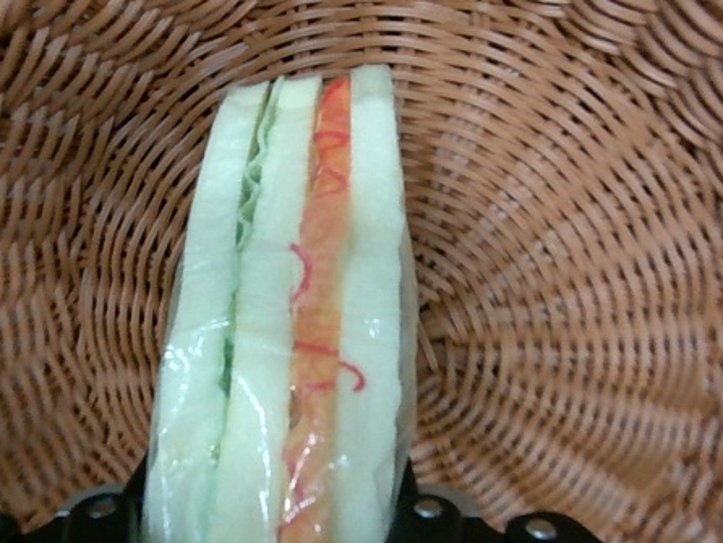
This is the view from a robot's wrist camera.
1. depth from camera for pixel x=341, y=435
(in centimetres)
around 11.8 cm
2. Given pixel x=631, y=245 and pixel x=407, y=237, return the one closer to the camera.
pixel x=407, y=237
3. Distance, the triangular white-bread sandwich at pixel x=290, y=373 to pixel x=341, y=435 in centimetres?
around 1.5 cm
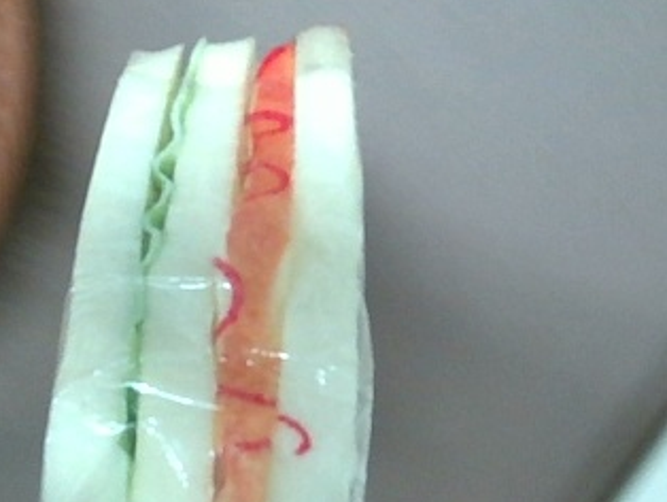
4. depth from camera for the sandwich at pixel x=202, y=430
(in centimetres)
around 11.8 cm
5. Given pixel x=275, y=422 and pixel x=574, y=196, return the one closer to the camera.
pixel x=275, y=422
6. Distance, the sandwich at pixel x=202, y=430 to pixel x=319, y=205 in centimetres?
around 4.3 cm
